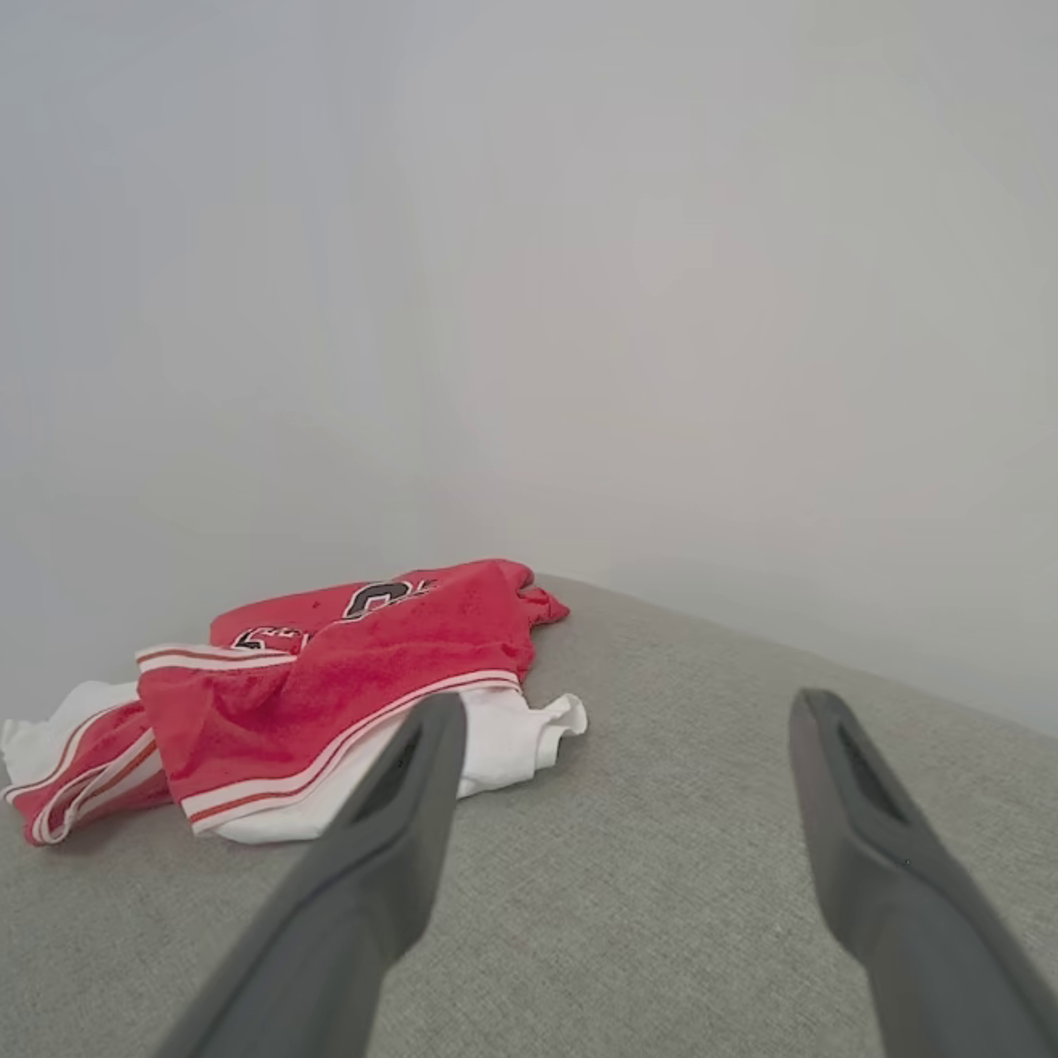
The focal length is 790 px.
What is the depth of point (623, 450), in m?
0.683
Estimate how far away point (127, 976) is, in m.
0.273
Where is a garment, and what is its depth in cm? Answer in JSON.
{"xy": [249, 728], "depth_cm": 35.6}
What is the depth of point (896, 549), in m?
0.536
